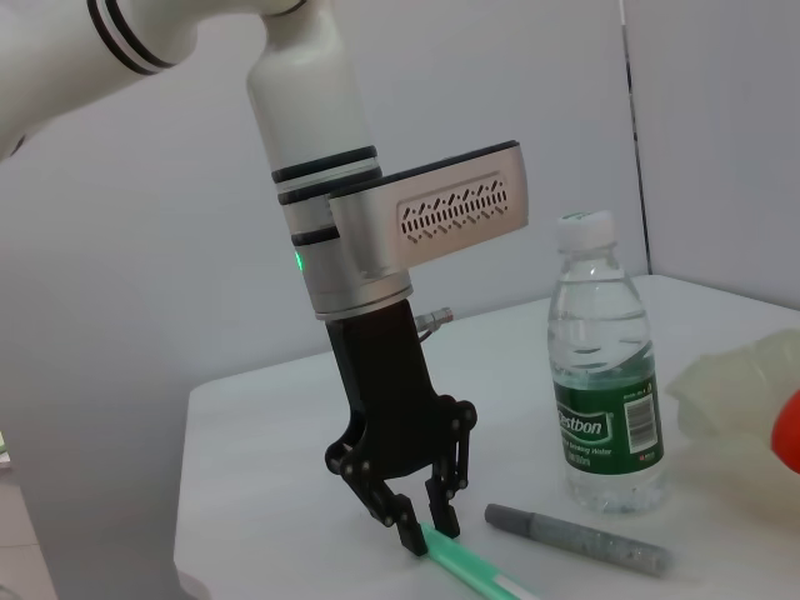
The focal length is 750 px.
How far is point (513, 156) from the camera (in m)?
0.385
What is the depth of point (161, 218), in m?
0.842
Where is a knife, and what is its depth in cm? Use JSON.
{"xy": [483, 573], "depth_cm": 40.4}
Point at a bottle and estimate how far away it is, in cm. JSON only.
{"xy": [603, 375], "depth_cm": 43.8}
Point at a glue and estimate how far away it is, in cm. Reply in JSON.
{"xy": [575, 538], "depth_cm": 42.1}
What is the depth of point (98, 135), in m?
0.812
